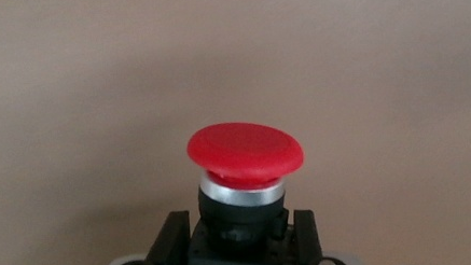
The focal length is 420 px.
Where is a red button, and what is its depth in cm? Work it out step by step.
Pixel: (245, 156)
Edge pixels: (190, 156), (303, 156)
Span in the image = 303 - 190 = 113 px
True span ~ 3.6 cm
Depth = focal length * true span / span in the image = 420 * 3.6 / 113 = 13.4 cm
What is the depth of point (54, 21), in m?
0.358
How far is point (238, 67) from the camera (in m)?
0.370
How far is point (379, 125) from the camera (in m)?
0.384
